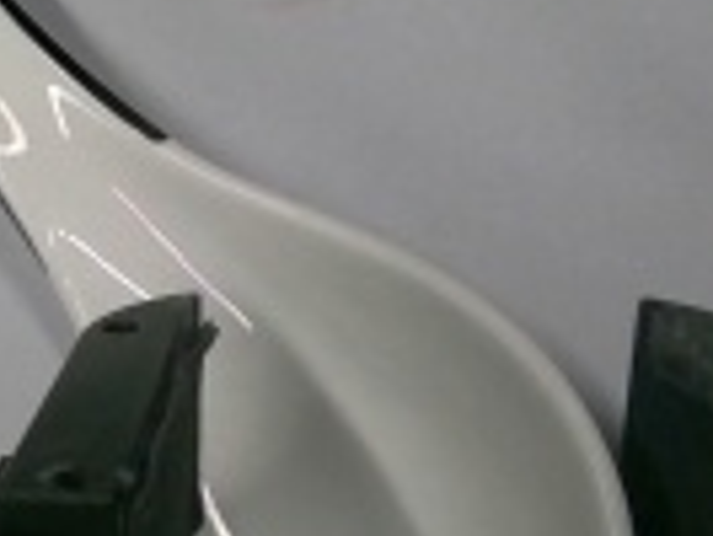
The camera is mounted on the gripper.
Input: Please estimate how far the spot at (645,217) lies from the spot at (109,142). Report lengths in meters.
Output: Approximately 0.057 m.
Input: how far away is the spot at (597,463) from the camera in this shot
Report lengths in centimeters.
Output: About 8.8 cm from the camera.
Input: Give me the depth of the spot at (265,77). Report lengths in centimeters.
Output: I'd estimate 13.3 cm.
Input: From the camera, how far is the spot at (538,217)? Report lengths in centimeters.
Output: It's 12.2 cm away.
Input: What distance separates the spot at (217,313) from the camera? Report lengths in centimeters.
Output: The spot at (217,313) sits about 10.0 cm away.
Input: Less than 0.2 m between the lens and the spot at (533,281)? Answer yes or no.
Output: Yes.
